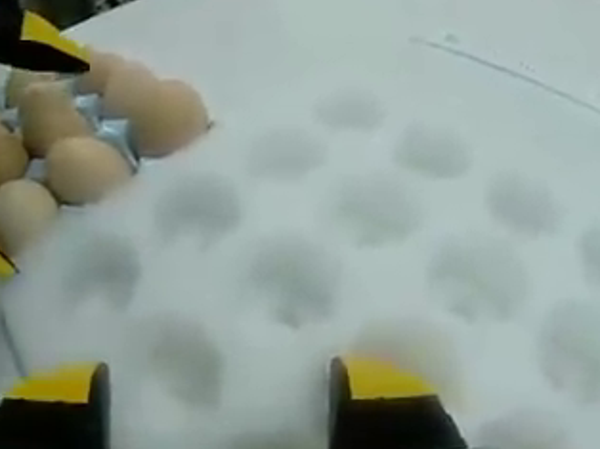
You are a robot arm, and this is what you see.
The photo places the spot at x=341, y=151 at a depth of eight inches.
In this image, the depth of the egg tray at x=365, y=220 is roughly six inches.
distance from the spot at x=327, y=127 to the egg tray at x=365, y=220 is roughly three inches
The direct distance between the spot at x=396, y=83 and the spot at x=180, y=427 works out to eleven inches.
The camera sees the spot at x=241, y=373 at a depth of five inches.
